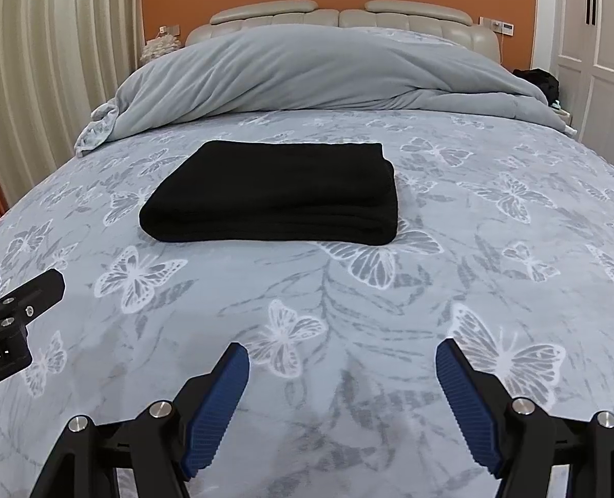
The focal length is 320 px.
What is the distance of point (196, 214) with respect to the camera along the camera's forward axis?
34.1 cm

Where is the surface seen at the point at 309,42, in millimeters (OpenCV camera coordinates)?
(-9, -574, 745)

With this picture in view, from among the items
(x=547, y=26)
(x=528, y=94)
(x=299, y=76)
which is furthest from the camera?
(x=547, y=26)

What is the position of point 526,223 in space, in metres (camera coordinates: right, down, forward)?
(0.289, -0.036, 0.345)

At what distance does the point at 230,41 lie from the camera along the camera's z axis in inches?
30.09

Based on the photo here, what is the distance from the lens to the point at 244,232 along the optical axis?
346 mm

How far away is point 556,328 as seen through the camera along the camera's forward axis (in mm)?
212

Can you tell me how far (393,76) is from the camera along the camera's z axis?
2.610 feet

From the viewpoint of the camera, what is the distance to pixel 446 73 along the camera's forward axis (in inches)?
32.47

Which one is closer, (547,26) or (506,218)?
(506,218)

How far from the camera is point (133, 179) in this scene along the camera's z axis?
55.1cm

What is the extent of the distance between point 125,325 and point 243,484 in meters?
0.19

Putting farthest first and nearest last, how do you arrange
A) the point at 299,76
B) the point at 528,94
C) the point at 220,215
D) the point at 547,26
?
the point at 547,26, the point at 528,94, the point at 299,76, the point at 220,215

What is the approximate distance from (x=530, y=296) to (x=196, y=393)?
29.9cm

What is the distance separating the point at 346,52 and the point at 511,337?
0.83 m

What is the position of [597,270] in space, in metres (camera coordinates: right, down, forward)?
(0.346, 0.023, 0.258)

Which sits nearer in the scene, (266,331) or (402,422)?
(402,422)

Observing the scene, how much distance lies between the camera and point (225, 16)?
4.822ft

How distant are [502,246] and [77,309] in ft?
1.59

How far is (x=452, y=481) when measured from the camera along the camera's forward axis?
5.40 inches

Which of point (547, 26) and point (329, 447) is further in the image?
point (547, 26)

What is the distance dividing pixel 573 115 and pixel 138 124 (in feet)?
7.38

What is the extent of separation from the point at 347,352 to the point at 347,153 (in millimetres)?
274
